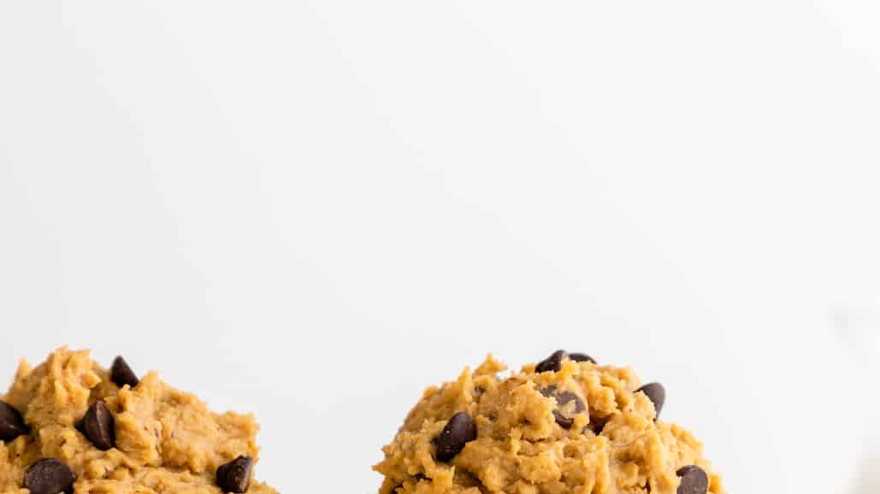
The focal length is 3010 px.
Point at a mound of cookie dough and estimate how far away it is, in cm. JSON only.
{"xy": [545, 438], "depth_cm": 51.1}
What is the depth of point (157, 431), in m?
0.516
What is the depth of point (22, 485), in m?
0.508
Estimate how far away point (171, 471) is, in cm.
51.7
